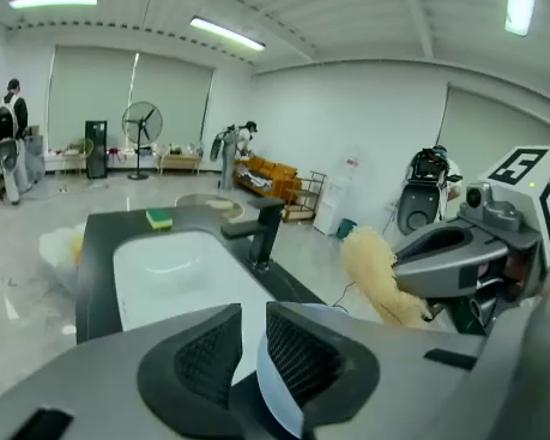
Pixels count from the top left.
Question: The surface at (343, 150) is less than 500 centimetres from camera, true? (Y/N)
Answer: Y

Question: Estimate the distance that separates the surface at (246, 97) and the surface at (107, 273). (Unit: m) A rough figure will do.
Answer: Around 5.08 metres, point to point.

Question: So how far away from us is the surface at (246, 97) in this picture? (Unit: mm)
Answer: 4113 millimetres.

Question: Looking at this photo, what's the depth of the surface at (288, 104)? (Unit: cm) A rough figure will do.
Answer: That's 340 centimetres.

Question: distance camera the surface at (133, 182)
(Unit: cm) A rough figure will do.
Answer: Close to 262 centimetres.

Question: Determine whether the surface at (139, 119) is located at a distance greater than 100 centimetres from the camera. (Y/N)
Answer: Y

